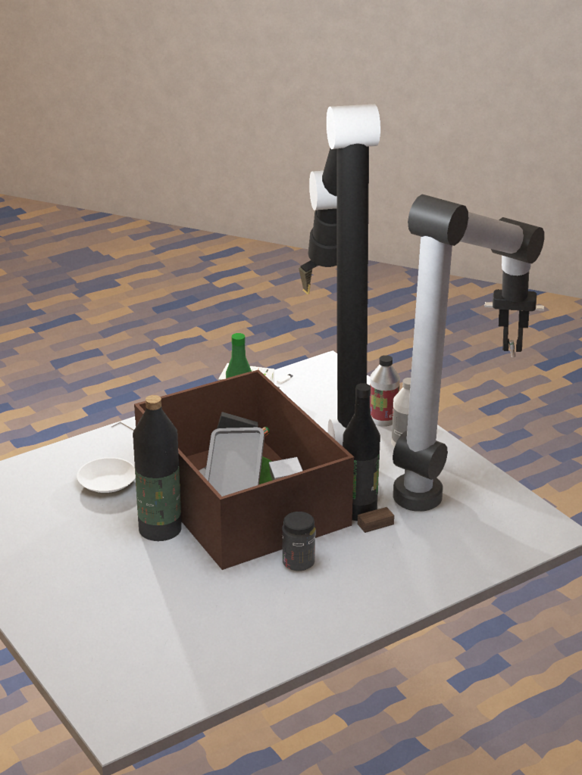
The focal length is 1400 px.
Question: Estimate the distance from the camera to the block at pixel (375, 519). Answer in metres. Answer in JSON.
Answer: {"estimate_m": 2.86}

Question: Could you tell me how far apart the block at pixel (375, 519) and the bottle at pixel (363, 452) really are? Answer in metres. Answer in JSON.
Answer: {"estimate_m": 0.15}

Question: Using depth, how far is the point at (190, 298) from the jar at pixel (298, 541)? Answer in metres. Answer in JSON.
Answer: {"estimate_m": 3.01}

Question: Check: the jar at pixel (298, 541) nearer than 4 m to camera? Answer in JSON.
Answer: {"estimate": true}

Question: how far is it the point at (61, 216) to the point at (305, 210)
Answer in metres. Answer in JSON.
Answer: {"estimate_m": 1.16}

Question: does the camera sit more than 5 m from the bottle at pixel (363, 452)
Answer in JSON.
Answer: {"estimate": false}

